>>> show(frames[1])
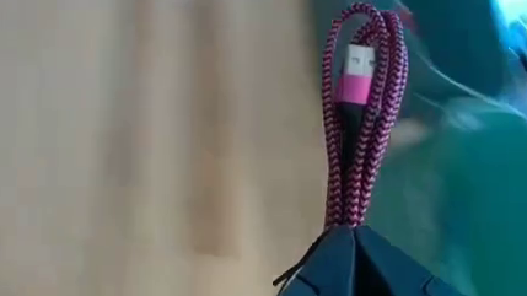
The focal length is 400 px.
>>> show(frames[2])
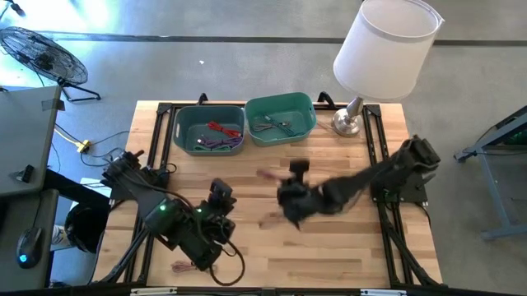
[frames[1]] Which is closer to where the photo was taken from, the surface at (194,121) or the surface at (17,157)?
The surface at (17,157).
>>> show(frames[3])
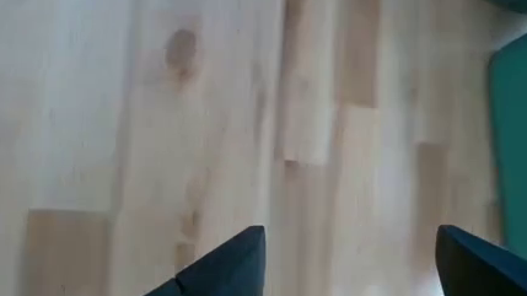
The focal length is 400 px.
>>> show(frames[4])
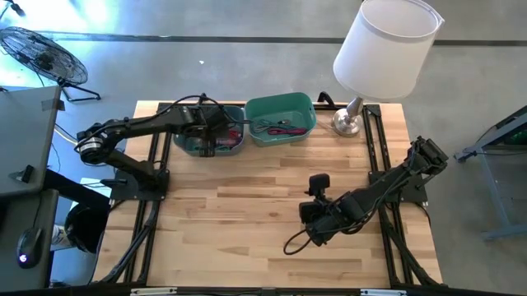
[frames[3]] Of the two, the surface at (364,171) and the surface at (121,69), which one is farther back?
The surface at (364,171).
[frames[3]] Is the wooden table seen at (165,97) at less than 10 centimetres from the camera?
Nope.
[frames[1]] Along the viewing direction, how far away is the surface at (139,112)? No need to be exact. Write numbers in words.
Twenty-nine centimetres.
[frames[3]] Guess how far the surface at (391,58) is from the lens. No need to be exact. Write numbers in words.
Thirty-three centimetres.
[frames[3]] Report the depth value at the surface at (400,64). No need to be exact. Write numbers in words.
Thirty-three centimetres.
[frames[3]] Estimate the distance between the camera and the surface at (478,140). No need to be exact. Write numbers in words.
Thirty-six centimetres.
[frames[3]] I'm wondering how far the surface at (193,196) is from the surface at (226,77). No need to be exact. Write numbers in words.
Eight centimetres.
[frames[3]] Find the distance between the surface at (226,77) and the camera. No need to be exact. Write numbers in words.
Twenty-seven centimetres.
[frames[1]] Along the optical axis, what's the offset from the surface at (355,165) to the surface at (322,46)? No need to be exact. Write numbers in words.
Twenty-eight centimetres.
